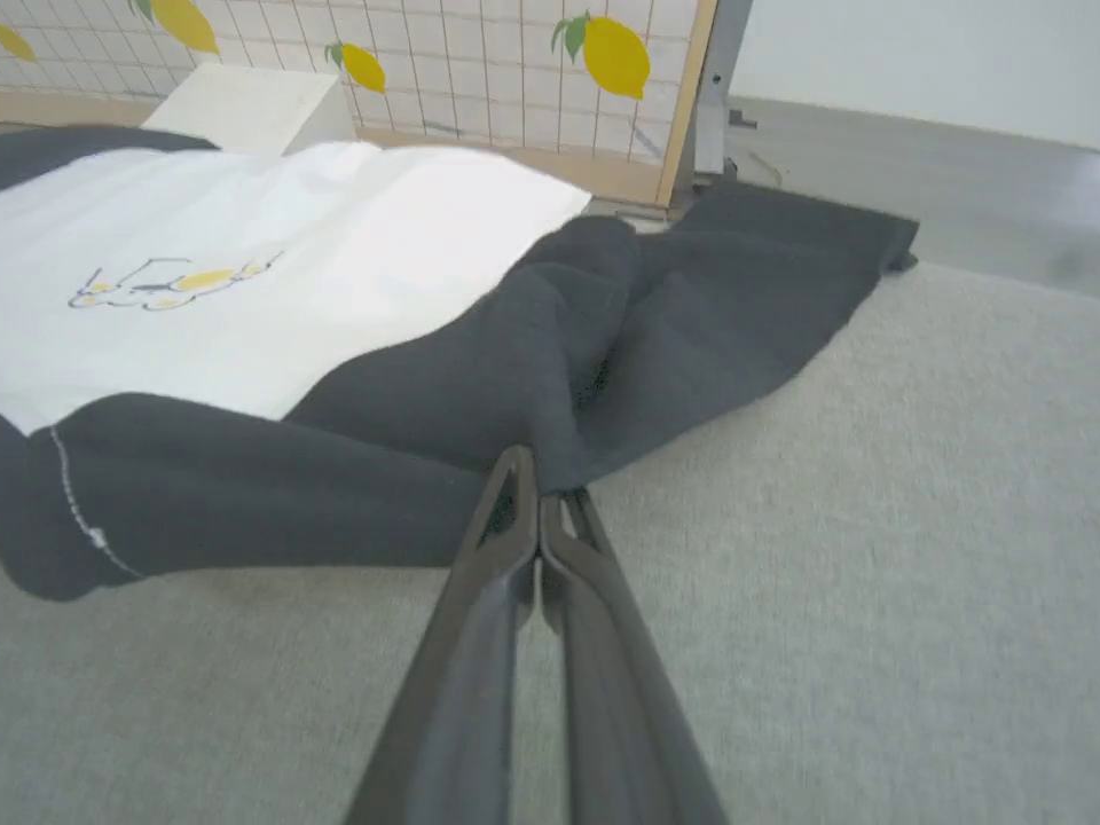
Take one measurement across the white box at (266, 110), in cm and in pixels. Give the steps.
True size ~ 25.3 cm
Edges: (166, 99), (351, 120)
Size in the image = sqrt((351 - 166)**2 + (120 - 99)**2) = 186 px
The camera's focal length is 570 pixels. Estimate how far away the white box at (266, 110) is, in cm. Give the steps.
Depth = focal length * true size / size in the image = 570 * 25.3 / 186 = 77.5 cm
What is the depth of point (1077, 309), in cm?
27.3
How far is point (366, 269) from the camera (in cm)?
27.4
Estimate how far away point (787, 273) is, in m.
0.26
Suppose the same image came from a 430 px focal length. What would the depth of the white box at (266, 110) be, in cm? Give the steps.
Depth = focal length * true size / size in the image = 430 * 25.3 / 186 = 58.5 cm
